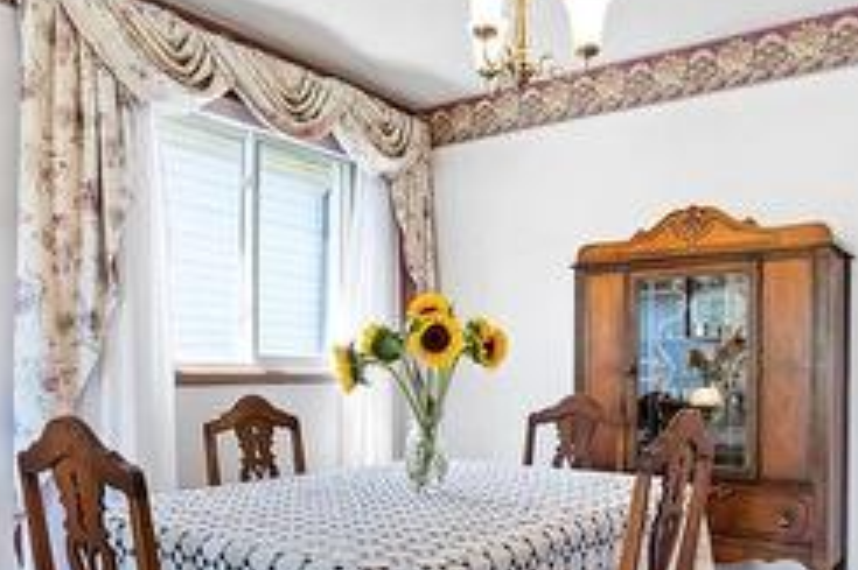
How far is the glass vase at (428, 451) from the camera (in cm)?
206.6
